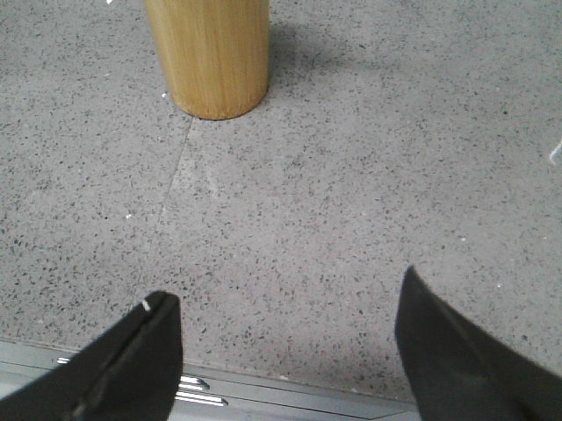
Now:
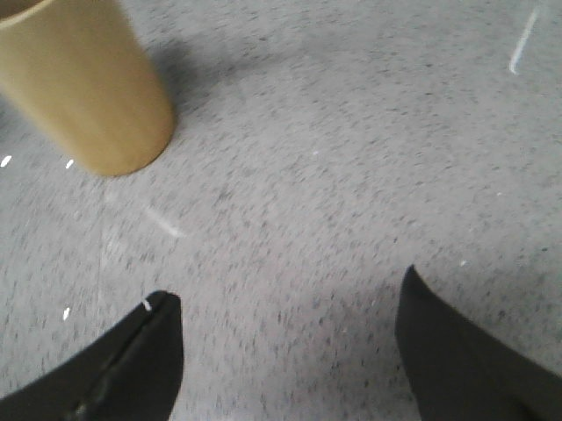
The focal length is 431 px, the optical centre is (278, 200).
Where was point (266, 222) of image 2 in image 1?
[328, 197]
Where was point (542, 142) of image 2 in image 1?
out of view
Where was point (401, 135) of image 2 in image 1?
[467, 162]
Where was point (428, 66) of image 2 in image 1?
[505, 113]
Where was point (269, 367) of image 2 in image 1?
[301, 317]
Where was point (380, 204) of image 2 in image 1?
[435, 213]
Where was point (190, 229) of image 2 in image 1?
[258, 182]
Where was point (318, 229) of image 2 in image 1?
[374, 216]
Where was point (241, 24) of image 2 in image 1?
[346, 28]
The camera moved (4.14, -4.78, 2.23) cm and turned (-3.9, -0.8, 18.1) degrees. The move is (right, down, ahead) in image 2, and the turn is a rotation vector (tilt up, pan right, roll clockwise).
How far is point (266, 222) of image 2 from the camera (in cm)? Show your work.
Match in image 1: (328, 197)
Lens distortion: small
With the camera's turn undone = (328, 197) rotated by (3.9, 0.8, -18.1) degrees = (326, 152)
Disparity in y = 152 - 222 = -70 px
Pixels from centre = 152 - 200 = -48 px
Depth = (focal length × move down - pixels from centre × move ahead) / disparity = (431 × (-4.78) - (-48) × 2.23) / (-70) = (-2060.18 - (-107.04)) / (-70) = -1953.14 / (-70) = 27.9 cm
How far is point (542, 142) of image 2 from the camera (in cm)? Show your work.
Match in image 1: out of view, so can't triangulate
Depth by eye ≈ 27.3 cm
